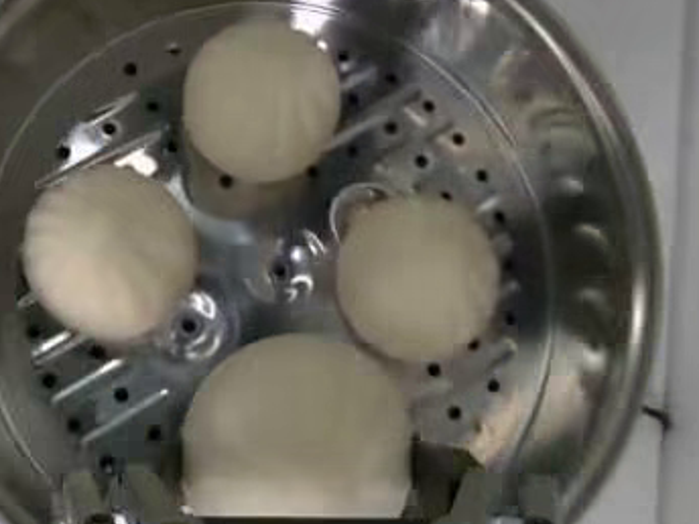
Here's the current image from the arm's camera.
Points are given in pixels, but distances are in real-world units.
Point (248, 114) from point (61, 417), distance?
The distance is about 160 mm.

Depth of point (441, 76) from the viewer?
The depth is 365 mm.

Camera distance of point (230, 86)?
Depth: 304 mm.

